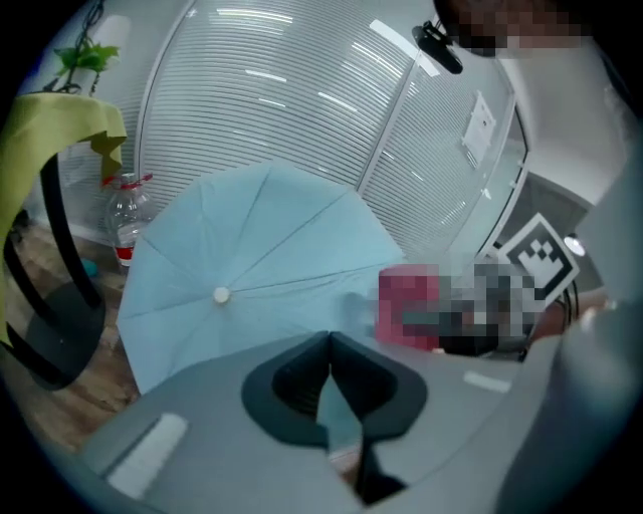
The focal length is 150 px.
pixel x=290, y=150 depth estimate = 56.8 cm
farther target (pixel x=349, y=163, pixel x=274, y=277) = pixel x=349, y=163
nearest to cam (pixel x=371, y=325|pixel x=249, y=149) = pixel x=371, y=325
